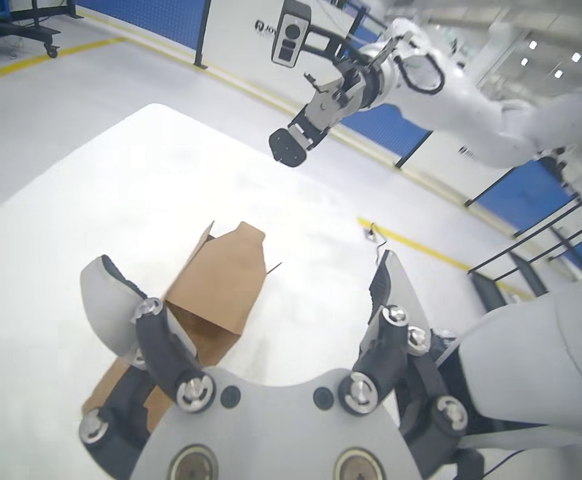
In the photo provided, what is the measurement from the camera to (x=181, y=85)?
1985mm

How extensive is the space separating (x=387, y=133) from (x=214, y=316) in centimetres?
326.4

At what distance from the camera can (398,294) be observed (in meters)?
0.088

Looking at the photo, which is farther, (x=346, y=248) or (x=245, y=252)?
(x=346, y=248)

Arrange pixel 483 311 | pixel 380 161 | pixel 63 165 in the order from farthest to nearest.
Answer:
pixel 380 161, pixel 483 311, pixel 63 165

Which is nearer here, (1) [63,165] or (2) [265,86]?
(1) [63,165]

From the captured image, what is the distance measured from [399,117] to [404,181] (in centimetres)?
78.7

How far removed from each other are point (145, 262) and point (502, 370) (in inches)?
22.89

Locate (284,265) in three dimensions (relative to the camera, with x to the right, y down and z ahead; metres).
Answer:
(0.011, 0.038, 0.384)

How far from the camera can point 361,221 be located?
181.2 centimetres

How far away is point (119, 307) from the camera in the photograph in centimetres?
7.2

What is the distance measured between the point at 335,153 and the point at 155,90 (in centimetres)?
184.5

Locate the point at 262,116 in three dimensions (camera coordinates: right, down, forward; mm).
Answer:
(-169, -1356, 2281)

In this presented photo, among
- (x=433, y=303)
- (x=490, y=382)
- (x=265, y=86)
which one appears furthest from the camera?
(x=265, y=86)

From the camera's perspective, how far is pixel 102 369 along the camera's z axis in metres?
0.199

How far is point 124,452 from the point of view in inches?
2.11

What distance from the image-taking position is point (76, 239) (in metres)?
0.256

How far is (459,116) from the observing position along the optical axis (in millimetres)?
350

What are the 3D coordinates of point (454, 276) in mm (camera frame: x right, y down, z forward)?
(1592, 287, 1894)

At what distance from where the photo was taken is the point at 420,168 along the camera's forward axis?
9.843 ft

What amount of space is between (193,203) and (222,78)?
2.912 m

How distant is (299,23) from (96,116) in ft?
5.375
